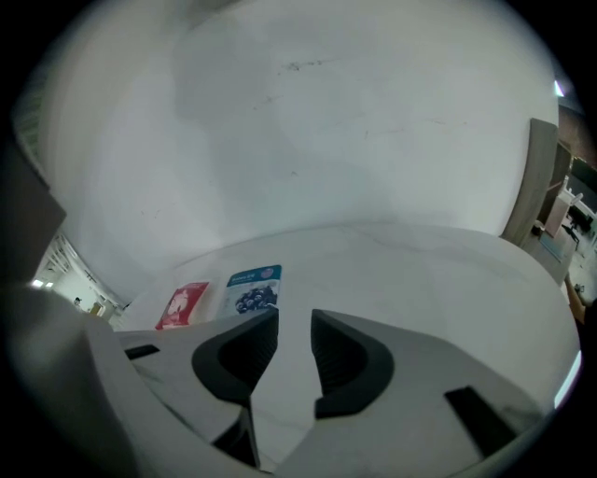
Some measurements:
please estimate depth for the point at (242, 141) around 8.9 inches
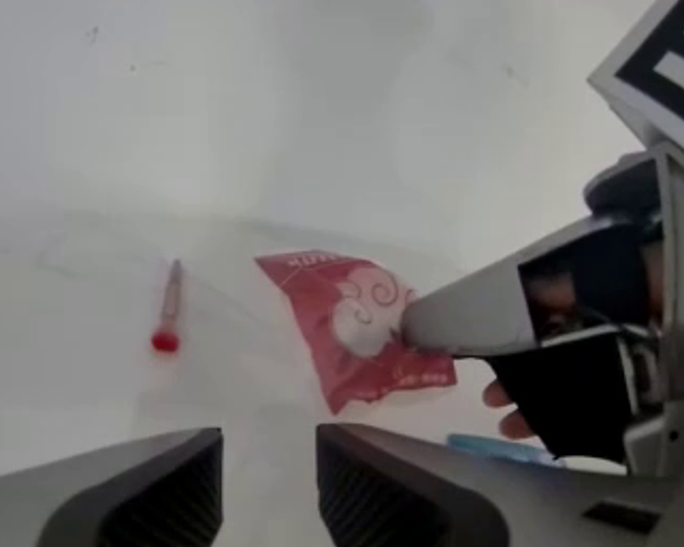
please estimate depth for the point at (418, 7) around 14.4 inches
